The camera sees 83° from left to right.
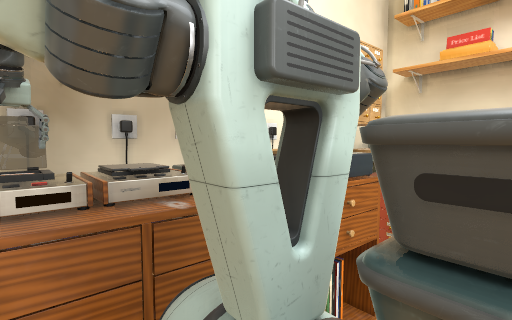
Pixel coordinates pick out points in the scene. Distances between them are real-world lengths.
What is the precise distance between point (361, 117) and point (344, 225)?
667mm

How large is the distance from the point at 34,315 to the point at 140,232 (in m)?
0.204

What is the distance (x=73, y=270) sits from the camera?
1.684ft

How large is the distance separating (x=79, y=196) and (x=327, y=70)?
22.25 inches

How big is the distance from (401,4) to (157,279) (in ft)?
7.959

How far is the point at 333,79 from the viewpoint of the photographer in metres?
0.357

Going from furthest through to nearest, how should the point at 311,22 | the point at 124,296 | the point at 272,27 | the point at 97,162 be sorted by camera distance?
the point at 97,162 > the point at 124,296 > the point at 311,22 > the point at 272,27

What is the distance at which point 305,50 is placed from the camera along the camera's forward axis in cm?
32.0

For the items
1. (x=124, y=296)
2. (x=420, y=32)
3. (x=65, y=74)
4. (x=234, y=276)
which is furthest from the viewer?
(x=420, y=32)

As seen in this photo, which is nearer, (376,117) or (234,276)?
(234,276)

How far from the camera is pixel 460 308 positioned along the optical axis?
140 mm

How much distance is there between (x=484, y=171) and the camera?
0.450ft

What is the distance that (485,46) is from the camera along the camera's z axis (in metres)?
1.607

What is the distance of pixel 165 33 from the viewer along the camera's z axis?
0.908ft

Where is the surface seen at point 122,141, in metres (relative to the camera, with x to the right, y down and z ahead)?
(-0.469, -0.065, 1.014)

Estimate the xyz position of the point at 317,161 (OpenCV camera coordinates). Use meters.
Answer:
(0.087, 0.002, 0.410)

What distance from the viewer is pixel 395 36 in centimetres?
216.8

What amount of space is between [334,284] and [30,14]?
44.78 inches

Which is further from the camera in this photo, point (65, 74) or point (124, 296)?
point (124, 296)

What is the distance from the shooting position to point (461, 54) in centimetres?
169.3

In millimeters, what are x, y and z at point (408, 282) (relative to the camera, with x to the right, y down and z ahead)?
(86, 69, 162)

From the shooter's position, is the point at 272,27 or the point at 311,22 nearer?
the point at 272,27

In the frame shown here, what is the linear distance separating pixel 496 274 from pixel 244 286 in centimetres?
26.2
